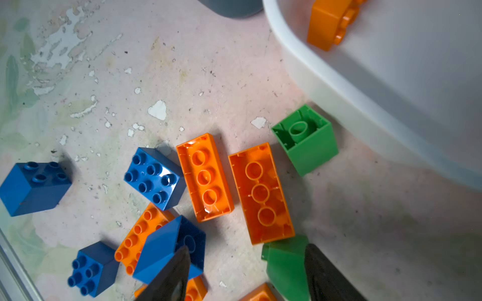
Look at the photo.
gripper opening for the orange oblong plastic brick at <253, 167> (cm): 3.2
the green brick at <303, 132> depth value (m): 0.116
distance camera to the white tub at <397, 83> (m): 0.121
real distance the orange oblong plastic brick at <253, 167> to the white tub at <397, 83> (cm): 11.7
